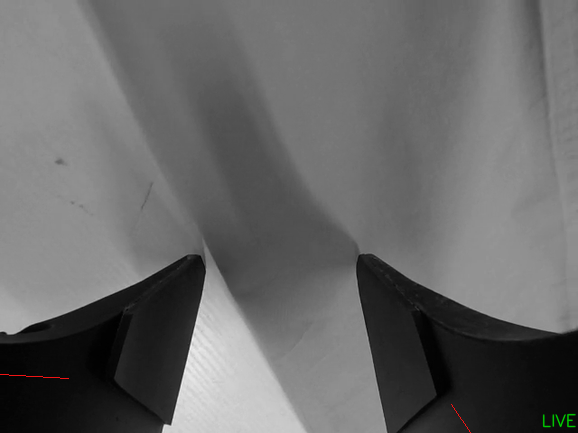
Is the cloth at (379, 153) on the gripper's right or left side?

right

